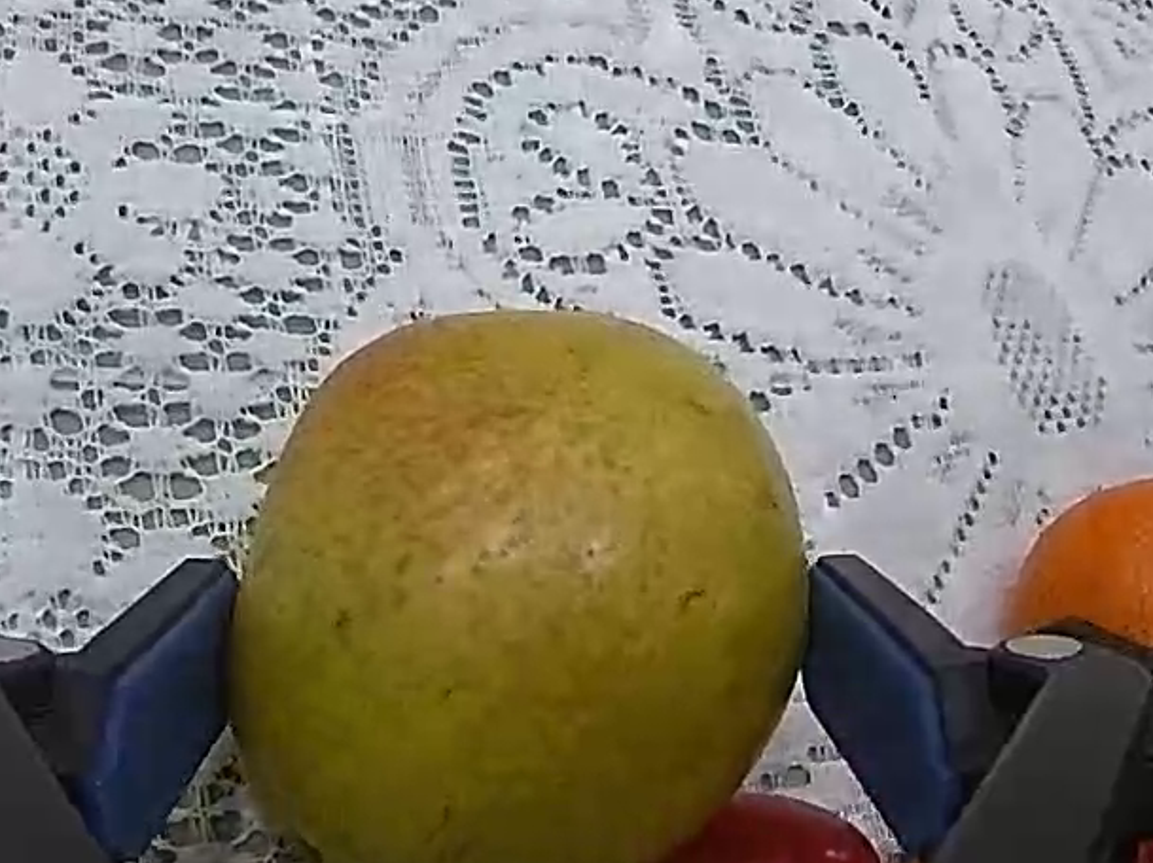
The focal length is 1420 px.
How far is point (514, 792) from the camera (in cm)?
11.9
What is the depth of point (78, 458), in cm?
18.0
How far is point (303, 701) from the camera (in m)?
0.12
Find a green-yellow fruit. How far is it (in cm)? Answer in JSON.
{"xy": [515, 614], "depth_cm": 11.9}
